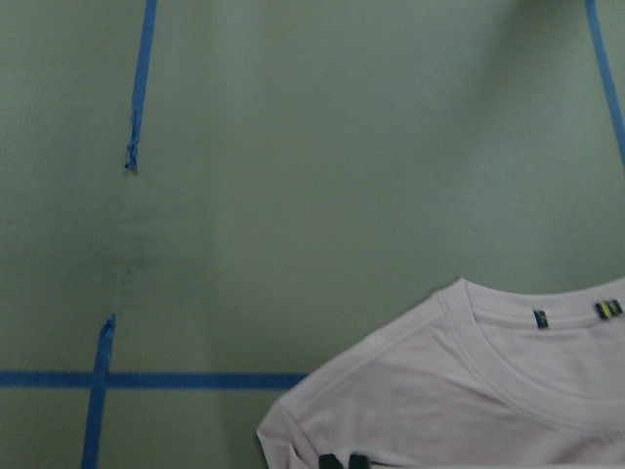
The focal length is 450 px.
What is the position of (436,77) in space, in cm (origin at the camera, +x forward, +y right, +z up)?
(38.5, 10.4, 13.5)

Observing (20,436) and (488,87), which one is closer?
(20,436)

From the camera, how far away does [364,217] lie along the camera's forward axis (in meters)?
0.343

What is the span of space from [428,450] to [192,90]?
0.320 metres

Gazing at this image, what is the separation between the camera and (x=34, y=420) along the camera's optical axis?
291 millimetres

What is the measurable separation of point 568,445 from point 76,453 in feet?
1.044

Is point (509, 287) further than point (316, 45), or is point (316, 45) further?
point (316, 45)

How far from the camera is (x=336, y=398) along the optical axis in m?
0.302

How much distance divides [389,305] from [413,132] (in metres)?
0.143

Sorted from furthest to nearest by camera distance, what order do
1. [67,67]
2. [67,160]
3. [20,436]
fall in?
[67,67] → [67,160] → [20,436]

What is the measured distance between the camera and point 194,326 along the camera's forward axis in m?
0.314

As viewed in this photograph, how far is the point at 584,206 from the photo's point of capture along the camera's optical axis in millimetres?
354

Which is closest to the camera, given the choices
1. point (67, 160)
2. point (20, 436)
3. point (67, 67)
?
point (20, 436)

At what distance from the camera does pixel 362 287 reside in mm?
327

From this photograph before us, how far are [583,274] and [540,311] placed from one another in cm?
4.7

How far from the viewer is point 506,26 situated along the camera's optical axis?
1.332ft

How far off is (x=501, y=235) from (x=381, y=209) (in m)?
0.093

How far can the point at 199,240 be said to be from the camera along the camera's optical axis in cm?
33.2

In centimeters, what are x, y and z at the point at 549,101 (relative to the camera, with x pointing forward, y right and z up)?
(38.3, 20.0, 11.5)

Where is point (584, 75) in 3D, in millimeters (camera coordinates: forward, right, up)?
(392, 236, 140)

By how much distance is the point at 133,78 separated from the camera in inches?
14.63
